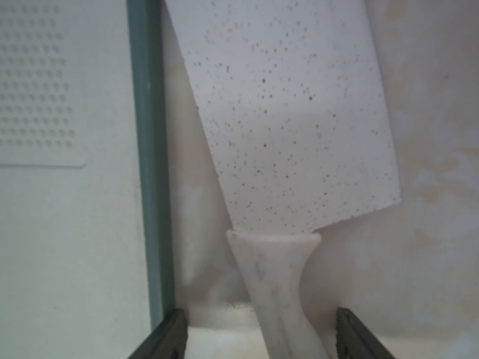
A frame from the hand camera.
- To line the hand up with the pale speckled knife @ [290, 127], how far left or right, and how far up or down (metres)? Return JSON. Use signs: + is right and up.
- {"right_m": 0.010, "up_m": 0.072}
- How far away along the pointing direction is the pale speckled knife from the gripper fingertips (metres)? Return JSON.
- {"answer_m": 0.019}
